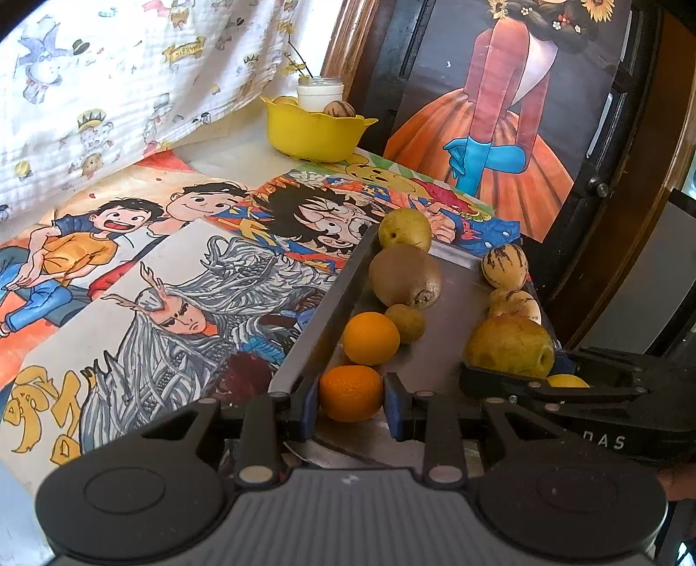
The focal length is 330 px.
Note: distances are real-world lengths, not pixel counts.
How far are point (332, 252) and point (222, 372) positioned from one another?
177 millimetres

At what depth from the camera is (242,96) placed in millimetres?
410

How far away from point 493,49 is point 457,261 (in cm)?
74.8

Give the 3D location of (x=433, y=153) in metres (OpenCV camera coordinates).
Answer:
(0.238, -0.427, 0.836)

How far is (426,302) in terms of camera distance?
0.230m

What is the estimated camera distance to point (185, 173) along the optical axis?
357mm

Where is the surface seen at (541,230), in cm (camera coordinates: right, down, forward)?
(62.1, -23.3, 89.9)

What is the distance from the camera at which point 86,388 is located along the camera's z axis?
0.112m

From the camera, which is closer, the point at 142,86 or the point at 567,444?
the point at 567,444

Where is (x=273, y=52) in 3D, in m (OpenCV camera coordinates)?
(-0.132, -0.429, 0.421)

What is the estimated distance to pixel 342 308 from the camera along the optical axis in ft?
0.731

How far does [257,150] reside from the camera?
0.512m

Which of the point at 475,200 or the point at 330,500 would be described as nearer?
the point at 330,500

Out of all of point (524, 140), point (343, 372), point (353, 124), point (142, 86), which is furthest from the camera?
point (524, 140)

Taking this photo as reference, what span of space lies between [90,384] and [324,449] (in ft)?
0.390

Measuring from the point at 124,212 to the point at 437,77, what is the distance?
0.830m

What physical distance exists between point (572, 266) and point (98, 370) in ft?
3.886

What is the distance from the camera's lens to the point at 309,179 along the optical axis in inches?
17.80

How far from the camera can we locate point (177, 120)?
0.308 meters

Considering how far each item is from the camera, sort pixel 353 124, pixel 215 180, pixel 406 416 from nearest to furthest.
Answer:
pixel 406 416 < pixel 215 180 < pixel 353 124

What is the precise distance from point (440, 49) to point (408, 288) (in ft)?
2.696

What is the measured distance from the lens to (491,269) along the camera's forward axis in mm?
317

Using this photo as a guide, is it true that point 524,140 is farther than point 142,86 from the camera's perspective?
Yes
